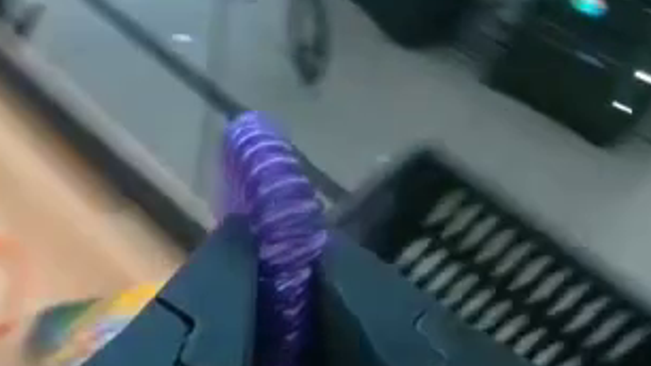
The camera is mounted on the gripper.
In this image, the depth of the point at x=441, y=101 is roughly 227.1 cm.
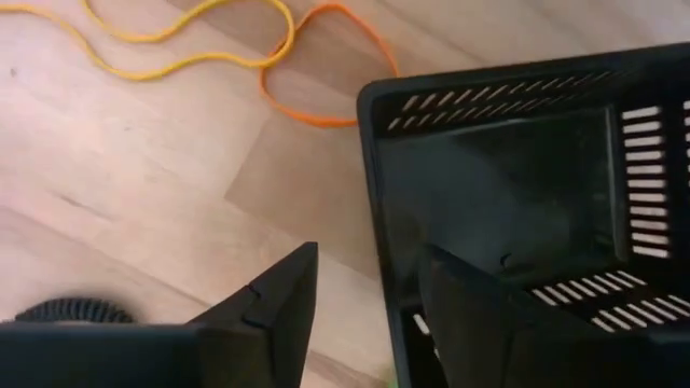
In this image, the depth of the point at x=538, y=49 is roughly 17.4 cm.
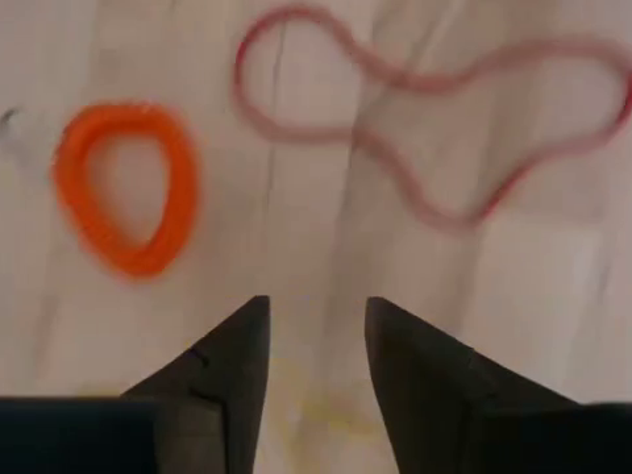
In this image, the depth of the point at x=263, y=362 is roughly 8.9 cm.
